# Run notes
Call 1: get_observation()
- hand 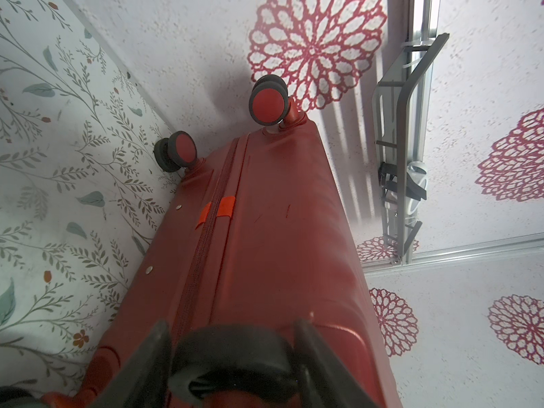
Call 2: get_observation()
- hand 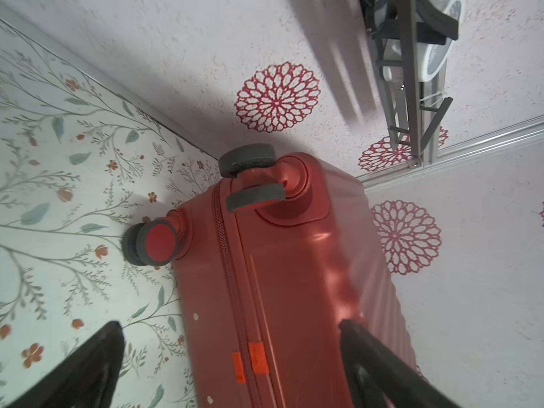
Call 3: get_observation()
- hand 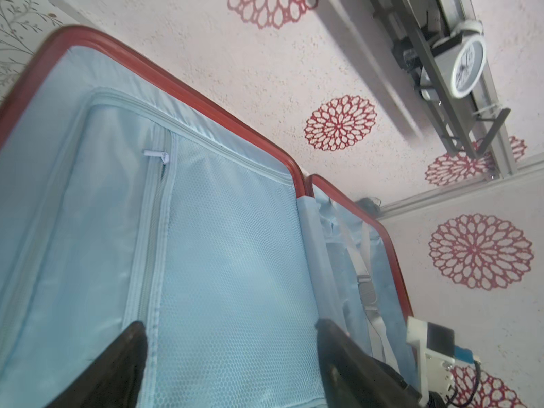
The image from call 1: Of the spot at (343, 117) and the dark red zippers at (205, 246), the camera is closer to the dark red zippers at (205, 246).
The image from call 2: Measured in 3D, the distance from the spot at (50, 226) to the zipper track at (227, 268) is 19.0 centimeters.
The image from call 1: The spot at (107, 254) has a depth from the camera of 23.2 centimeters.
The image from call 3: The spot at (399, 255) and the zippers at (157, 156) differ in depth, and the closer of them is the zippers at (157, 156).
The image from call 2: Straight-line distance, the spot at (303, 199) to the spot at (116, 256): 22.9 centimeters.
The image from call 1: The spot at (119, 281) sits 23.8 centimeters from the camera.
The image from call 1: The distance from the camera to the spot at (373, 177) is 59.5 centimeters.
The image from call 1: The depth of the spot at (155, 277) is 23.7 centimeters.
